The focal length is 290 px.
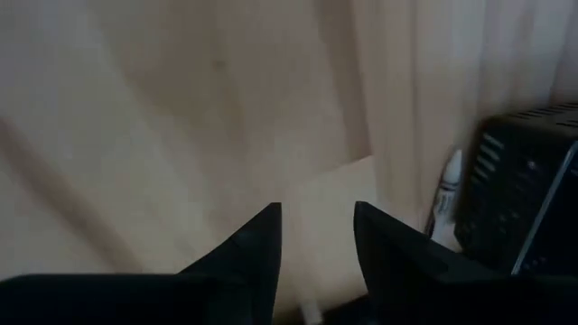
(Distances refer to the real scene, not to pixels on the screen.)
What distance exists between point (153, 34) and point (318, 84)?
6.6 centimetres

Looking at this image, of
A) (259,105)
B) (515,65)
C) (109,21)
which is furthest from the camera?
(515,65)

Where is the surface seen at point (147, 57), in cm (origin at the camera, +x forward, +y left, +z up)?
(10.6, 5.2, 3.9)

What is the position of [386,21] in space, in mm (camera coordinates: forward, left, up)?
(123, -40, 60)

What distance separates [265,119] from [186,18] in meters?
0.049

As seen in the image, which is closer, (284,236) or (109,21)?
(109,21)

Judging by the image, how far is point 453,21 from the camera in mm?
131

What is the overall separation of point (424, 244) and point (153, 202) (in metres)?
0.114

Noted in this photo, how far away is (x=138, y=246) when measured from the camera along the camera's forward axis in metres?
0.142

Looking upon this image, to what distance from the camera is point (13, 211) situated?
0.118m

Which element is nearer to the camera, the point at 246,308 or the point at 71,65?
the point at 246,308

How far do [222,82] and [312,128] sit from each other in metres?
0.046

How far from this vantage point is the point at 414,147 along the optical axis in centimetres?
16.0

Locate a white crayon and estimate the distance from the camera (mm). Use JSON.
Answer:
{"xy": [447, 190], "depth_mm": 181}

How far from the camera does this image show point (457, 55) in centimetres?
14.0

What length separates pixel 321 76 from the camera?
0.127 metres

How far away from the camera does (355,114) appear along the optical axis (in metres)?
0.140

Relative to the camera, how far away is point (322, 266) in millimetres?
186
